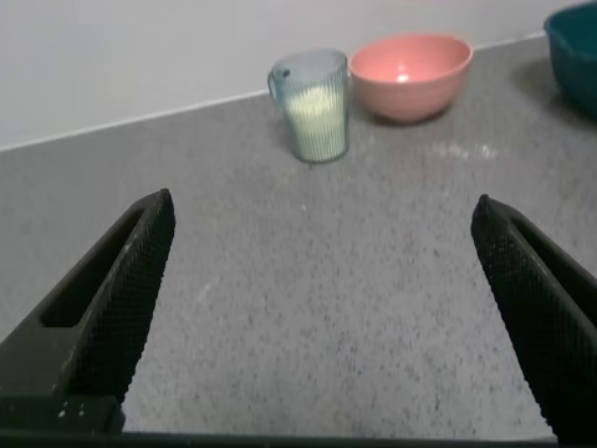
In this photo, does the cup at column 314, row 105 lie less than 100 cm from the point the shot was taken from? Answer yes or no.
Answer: yes
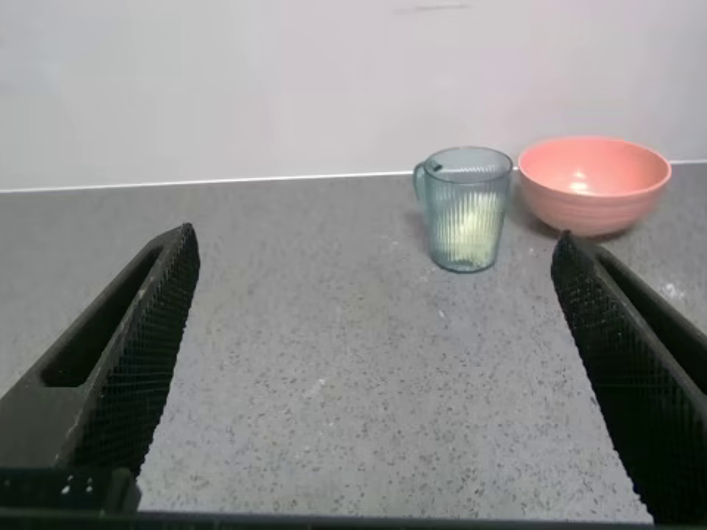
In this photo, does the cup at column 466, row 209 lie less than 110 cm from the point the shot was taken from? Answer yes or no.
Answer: yes
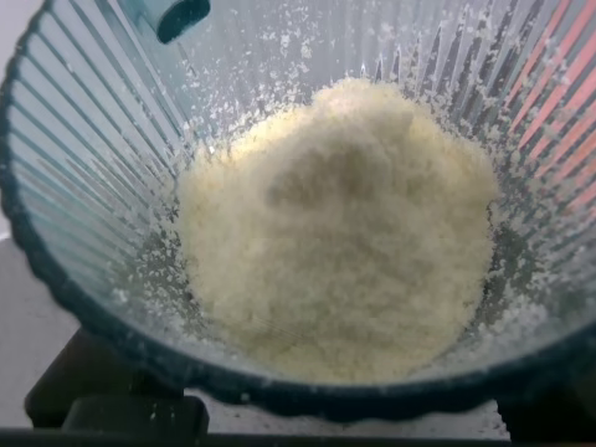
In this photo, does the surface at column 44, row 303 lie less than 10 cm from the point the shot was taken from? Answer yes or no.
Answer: no
